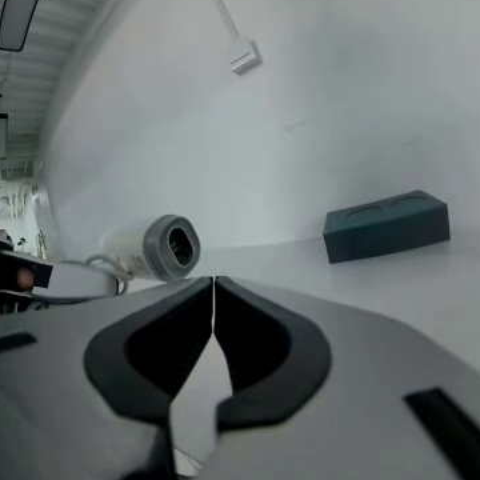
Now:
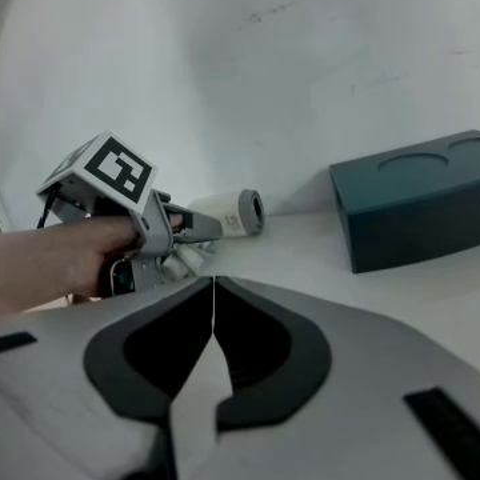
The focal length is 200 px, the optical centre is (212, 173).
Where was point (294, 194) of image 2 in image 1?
[306, 227]
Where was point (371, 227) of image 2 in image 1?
[333, 239]
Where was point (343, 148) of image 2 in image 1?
[334, 202]
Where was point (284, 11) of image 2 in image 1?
[304, 124]
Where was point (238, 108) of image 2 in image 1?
[276, 177]
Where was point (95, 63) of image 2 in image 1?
[182, 134]
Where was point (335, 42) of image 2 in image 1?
[330, 143]
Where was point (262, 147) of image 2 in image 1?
[288, 199]
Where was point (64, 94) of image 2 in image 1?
[152, 148]
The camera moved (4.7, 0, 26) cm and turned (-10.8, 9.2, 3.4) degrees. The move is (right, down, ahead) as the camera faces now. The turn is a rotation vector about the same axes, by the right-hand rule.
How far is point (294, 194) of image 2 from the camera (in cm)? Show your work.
In image 1: (306, 227)
Lens distortion: too large to triangulate
Depth ≈ 31.9 cm
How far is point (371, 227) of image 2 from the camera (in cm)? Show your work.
In image 1: (333, 239)
Lens distortion: too large to triangulate
Depth ≈ 14.3 cm
